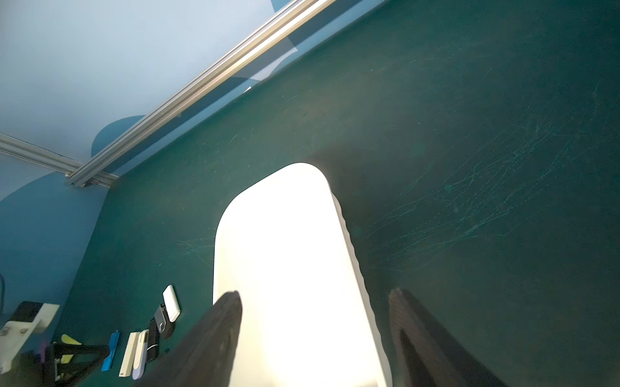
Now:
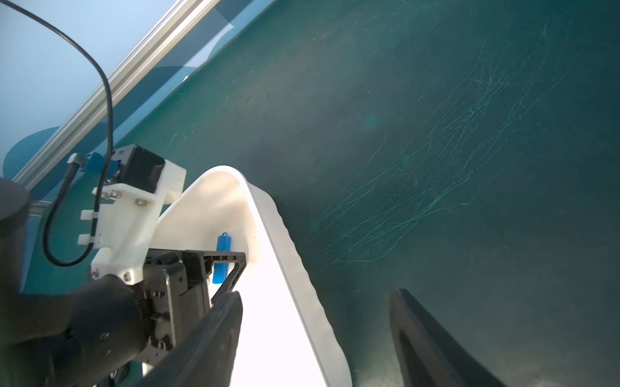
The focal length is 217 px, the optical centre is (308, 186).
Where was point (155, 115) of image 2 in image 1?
[219, 117]
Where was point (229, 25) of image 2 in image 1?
[293, 49]
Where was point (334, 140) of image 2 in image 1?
[382, 161]
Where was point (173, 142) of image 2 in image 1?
[233, 142]
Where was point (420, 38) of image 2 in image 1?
[472, 83]
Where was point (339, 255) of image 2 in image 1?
[377, 262]
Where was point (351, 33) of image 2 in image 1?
[407, 70]
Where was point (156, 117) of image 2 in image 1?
[219, 118]
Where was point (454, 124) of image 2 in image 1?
[498, 163]
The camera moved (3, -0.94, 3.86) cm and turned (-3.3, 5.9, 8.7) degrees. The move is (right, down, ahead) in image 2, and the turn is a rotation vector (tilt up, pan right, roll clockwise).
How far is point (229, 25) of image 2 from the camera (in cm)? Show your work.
In image 1: (293, 49)
Lens distortion: small, but non-square pixels can throw off triangulation
Estimated depth ≈ 42.9 cm
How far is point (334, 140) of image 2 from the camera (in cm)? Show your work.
In image 1: (382, 161)
Lens distortion: small
With the camera's turn undone = (382, 161) rotated by (3.3, -5.9, -8.7) degrees = (353, 140)
Parallax in x = 353 - 334 = 19 px
Pixels from centre = 353 - 308 = 45 px
Depth = (focal length * move right - pixels from centre * move ahead) / parallax = (217 * 3 - 45 * 3.86) / 19 = (651 - 173.7) / 19 = 477.3 / 19 = 25.1 cm
